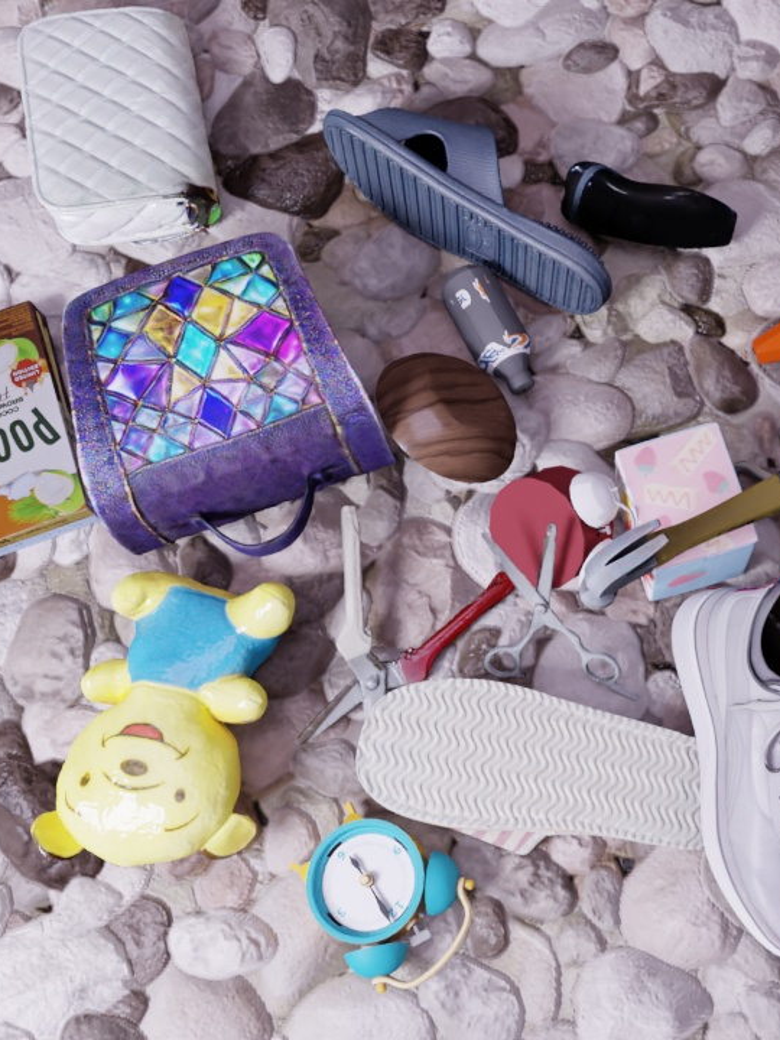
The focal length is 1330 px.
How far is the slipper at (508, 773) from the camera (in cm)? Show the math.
Edges: (357, 749), (698, 773)
Physical size across the line of sight ≈ 24.2 cm
Apparent size = √((698 - 357)² + (773 - 749)²) = 342 px
Depth = focal length × physical size / apparent size = 1330 × 24.2 / 342 = 94.1 cm
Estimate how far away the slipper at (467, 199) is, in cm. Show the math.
Edges: (323, 132), (610, 279)
Physical size across the line of sight ≈ 25.5 cm
Apparent size = √((610 - 323)² + (279 - 132)²) = 322 px
Depth = focal length × physical size / apparent size = 1330 × 25.5 / 322 = 105.3 cm
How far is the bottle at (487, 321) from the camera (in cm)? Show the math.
Edges: (457, 270), (527, 391)
Physical size across the line of sight ≈ 10.9 cm
Apparent size = √((527 - 457)² + (391 - 270)²) = 140 px
Depth = focal length × physical size / apparent size = 1330 × 10.9 / 140 = 103.5 cm
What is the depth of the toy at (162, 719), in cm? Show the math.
Edges: (188, 577), (138, 866)
Physical size across the line of sight ≈ 20.8 cm
Apparent size = √((188 - 138)² + (866 - 577)²) = 293 px
Depth = focal length × physical size / apparent size = 1330 × 20.8 / 293 = 94.4 cm
